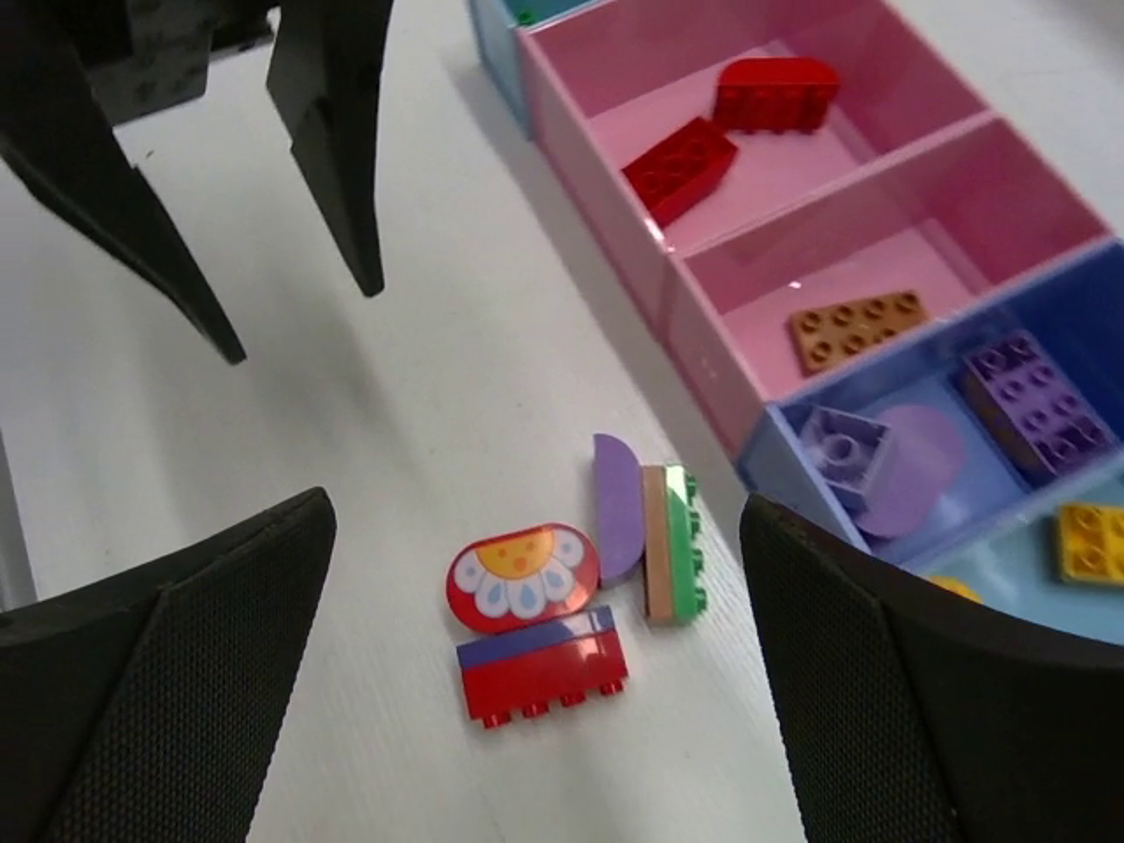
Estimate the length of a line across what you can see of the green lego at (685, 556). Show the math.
True size ≈ 6.4 cm
Endpoints: (679, 467), (691, 621)
Apparent size = sqrt((691 - 679)^2 + (621 - 467)^2) = 154 px
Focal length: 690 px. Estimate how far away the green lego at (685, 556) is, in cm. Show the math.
Distance = focal length * true size / apparent size = 690 * 6.4 / 154 = 28.7 cm
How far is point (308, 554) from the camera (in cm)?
13.7
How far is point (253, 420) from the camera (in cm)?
34.9
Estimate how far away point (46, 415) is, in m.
0.36
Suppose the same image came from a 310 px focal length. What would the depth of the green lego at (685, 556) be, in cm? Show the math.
Distance = focal length * true size / apparent size = 310 * 6.4 / 154 = 12.9 cm
